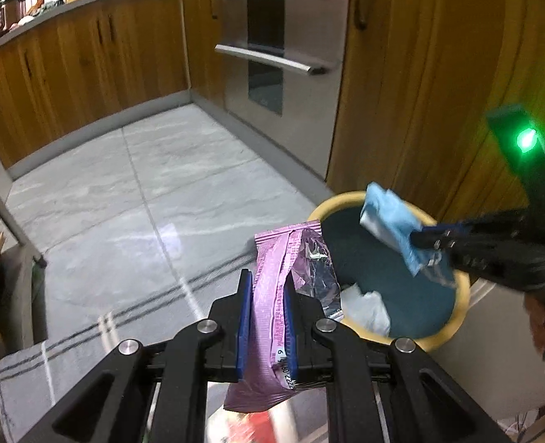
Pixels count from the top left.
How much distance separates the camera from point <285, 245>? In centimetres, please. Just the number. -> 12.7
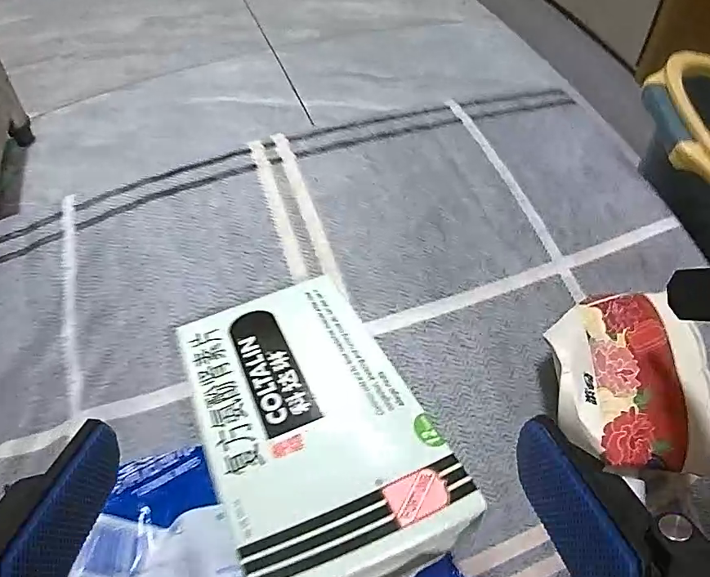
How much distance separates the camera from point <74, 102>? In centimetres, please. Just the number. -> 67.6
